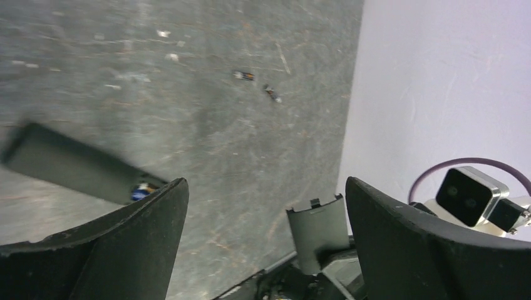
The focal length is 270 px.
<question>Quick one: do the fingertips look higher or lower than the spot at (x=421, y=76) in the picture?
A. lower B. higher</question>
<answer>A. lower</answer>
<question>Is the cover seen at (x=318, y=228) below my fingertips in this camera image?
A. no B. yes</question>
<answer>B. yes</answer>
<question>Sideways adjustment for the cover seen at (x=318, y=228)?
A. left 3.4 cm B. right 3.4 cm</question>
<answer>B. right 3.4 cm</answer>
